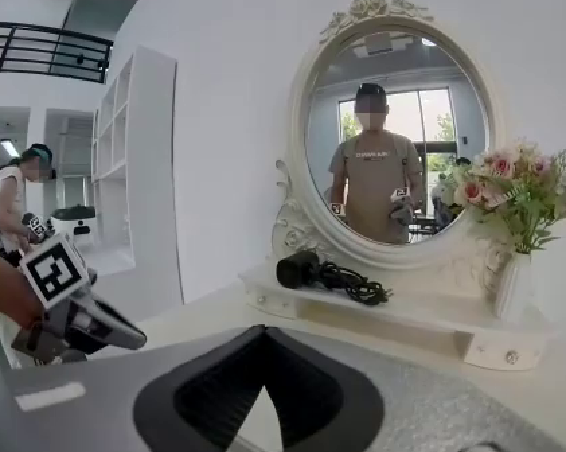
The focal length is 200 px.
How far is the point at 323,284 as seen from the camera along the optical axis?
443 mm

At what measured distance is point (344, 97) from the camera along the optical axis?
1.565 ft

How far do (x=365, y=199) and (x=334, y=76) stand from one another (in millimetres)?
346

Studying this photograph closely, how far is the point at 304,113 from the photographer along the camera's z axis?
1.708ft

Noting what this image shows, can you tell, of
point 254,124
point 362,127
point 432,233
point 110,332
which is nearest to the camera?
point 110,332

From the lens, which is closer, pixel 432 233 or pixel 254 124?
pixel 432 233

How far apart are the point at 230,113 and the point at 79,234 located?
1.95 metres

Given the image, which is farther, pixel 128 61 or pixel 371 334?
pixel 128 61

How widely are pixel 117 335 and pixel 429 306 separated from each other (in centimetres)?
52.9

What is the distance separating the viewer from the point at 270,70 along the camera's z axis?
570 mm

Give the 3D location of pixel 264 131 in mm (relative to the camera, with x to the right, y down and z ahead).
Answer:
(-57, -304, 615)

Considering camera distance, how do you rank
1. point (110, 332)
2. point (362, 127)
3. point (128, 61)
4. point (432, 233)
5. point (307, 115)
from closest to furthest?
point (110, 332) < point (432, 233) < point (362, 127) < point (307, 115) < point (128, 61)

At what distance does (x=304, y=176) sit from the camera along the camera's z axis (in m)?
0.54

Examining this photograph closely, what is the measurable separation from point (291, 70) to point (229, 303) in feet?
2.37

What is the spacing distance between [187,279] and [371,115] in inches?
42.03

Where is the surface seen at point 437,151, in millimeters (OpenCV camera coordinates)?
(346, -166, 387)

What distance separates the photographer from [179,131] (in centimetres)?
90.9

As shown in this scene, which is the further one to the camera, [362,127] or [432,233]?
[362,127]

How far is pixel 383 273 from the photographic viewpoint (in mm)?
447

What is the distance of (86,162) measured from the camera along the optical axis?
247.5 centimetres

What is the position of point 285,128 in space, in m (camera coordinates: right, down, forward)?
(0.011, -0.283, 0.559)

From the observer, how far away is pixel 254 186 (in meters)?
0.67

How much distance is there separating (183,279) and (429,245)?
3.597 feet
